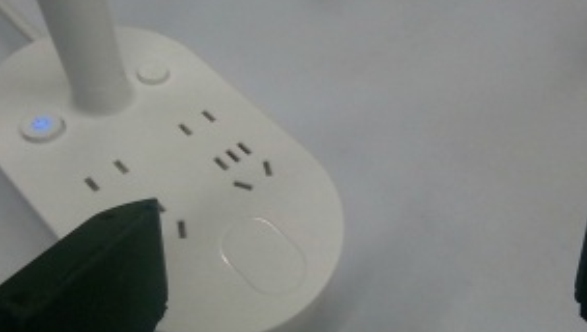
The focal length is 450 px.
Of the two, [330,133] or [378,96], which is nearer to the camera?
[330,133]

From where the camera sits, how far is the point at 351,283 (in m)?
0.202

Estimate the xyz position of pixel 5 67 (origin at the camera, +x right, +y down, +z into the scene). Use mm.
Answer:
(-128, -44, 213)

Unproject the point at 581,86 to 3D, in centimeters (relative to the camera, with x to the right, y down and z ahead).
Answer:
(20.2, -5.6, 30.1)

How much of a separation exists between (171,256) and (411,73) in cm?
19.4

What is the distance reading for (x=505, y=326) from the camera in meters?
0.196

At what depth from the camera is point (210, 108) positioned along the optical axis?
0.690ft

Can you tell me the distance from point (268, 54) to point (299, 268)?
0.156 m

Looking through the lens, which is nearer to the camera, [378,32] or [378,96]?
[378,96]

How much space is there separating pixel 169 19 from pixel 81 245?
9.56 inches

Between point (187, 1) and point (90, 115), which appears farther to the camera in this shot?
point (187, 1)

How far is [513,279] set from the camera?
210 mm

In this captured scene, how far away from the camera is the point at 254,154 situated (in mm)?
199

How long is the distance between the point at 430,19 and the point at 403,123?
10.7cm

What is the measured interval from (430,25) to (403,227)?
16.9 centimetres

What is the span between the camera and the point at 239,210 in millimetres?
182

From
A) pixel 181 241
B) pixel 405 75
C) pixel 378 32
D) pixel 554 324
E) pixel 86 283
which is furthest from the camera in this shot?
pixel 378 32

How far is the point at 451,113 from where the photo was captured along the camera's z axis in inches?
10.68

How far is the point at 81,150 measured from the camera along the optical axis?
190 mm

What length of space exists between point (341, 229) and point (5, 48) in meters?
0.213

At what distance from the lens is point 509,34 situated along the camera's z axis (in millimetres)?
325

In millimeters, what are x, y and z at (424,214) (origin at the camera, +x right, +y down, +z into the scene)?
(68, 25, 227)

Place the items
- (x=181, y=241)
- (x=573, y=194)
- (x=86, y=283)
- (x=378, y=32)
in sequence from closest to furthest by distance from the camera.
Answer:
(x=86, y=283) < (x=181, y=241) < (x=573, y=194) < (x=378, y=32)
